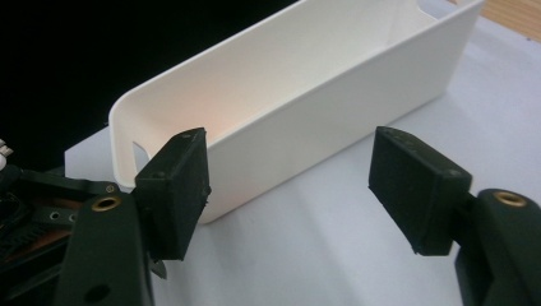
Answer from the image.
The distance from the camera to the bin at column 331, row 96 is nineteen centimetres.
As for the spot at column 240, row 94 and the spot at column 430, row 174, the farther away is the spot at column 240, row 94.
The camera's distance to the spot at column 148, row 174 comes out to seven centimetres.
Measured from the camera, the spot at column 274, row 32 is twenty-four centimetres away.
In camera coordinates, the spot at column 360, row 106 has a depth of twenty-one centimetres.
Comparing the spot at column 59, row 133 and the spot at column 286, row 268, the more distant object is the spot at column 59, row 133.
